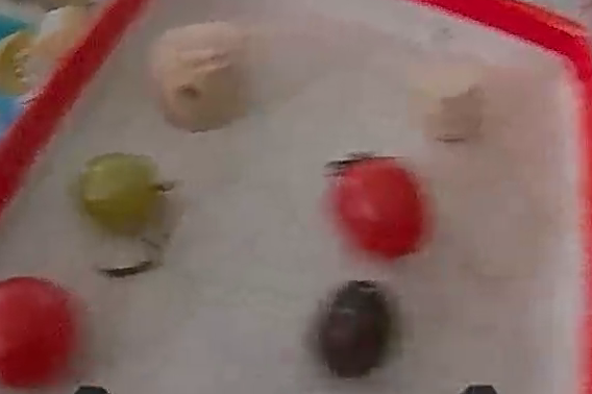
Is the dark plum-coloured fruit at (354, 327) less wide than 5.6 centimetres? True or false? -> True.
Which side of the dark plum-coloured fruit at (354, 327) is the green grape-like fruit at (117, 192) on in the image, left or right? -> left
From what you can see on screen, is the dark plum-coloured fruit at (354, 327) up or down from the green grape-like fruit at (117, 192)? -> down
